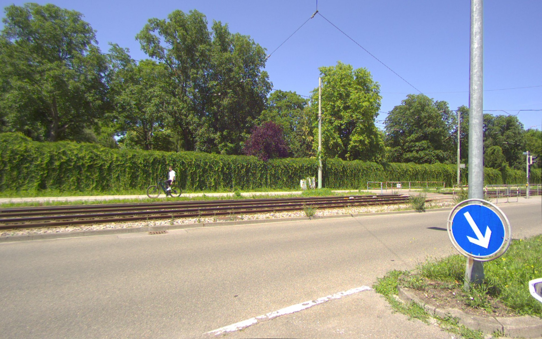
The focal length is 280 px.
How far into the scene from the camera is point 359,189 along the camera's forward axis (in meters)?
24.5

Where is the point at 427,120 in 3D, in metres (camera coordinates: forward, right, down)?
(43.26, 24.04, -7.63)

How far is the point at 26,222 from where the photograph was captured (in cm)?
782

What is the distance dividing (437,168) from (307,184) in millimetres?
22915

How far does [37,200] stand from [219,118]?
1941cm

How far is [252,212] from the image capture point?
36.2 ft

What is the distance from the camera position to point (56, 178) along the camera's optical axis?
16.5 metres

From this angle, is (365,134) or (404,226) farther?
(365,134)

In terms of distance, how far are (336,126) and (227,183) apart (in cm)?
1824

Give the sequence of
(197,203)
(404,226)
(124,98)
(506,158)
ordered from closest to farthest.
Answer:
(404,226)
(197,203)
(124,98)
(506,158)

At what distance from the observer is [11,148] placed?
609 inches

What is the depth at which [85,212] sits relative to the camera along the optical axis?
11.0 metres

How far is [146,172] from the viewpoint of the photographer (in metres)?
19.1

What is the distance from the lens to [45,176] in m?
16.3

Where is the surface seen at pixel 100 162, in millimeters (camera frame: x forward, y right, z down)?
(17679, -10970, -541)

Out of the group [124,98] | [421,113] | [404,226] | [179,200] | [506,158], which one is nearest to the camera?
[404,226]

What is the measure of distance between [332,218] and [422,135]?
4343 centimetres

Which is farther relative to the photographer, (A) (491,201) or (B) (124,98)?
(B) (124,98)

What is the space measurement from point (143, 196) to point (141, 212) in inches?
181

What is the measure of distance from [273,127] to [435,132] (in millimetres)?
30923

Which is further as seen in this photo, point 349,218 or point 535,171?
point 535,171

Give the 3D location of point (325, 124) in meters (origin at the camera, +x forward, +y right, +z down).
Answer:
(31.18, 5.91, -5.04)

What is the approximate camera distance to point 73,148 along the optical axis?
17009 mm
